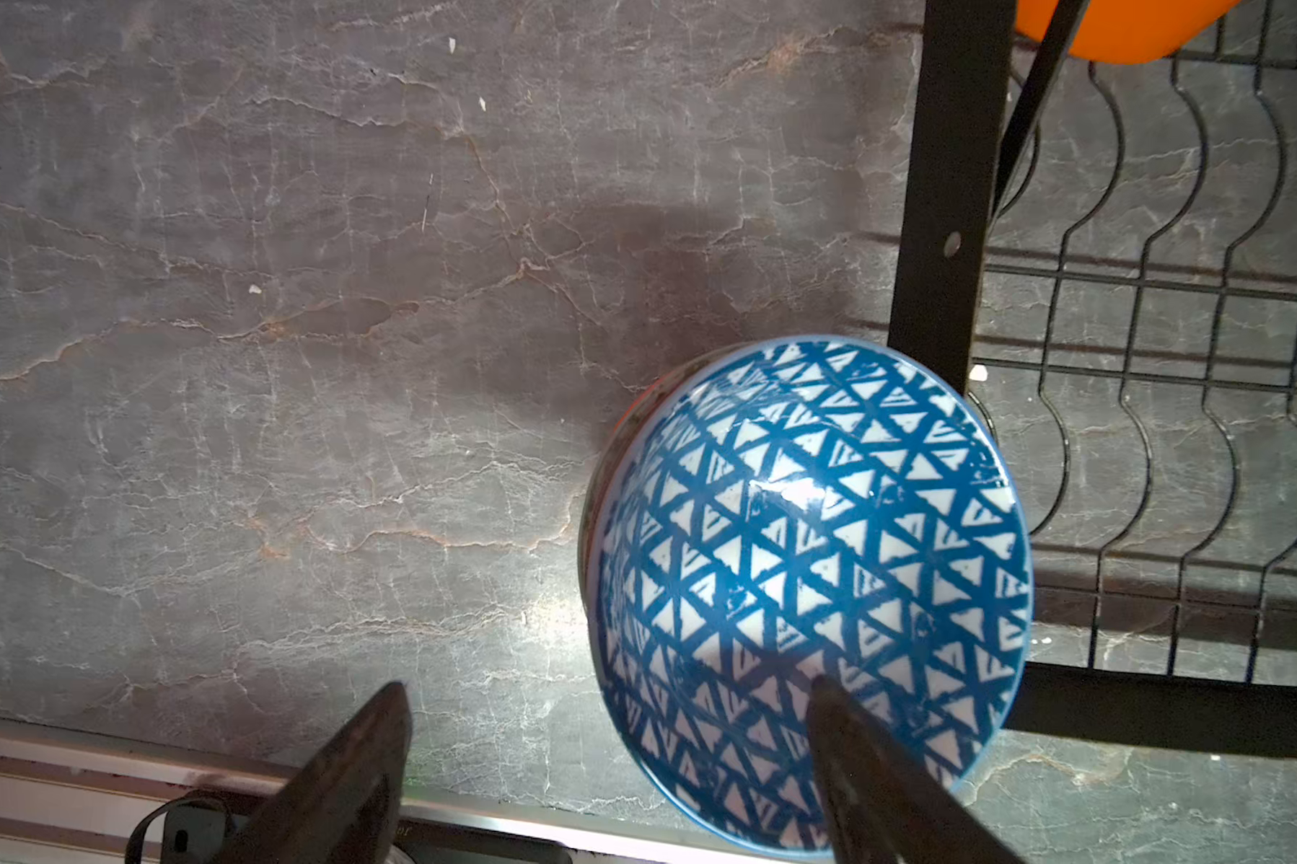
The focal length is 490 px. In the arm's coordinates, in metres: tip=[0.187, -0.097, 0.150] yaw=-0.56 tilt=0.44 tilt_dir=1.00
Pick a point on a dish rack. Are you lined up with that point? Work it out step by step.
Dish rack: pixel (1126, 273)
Going straight down, the gripper lands at: (608, 669)
Gap right in the picture ≈ 0.237 m
Gap up in the picture ≈ 0.113 m
Picture right, in the arm's axes = (cos(yaw), sin(yaw)) = (cos(-0.56), sin(-0.56)) = (0.847, -0.531)
Picture up, in the arm's axes = (-sin(yaw), cos(yaw)) = (0.531, 0.847)
Move = gap right × picture right + gap up × picture up = 0.237 × (0.847, -0.531) + 0.113 × (0.531, 0.847) = (0.261, -0.030) m
Target = tip + move = (0.187, -0.097) + (0.261, -0.030) = (0.448, -0.127) m
Length of the move = √(0.261² + (-0.030)²) = 0.263 m
Lined up (within 0.02 m)? 0.263 ≥ 0.02, so no
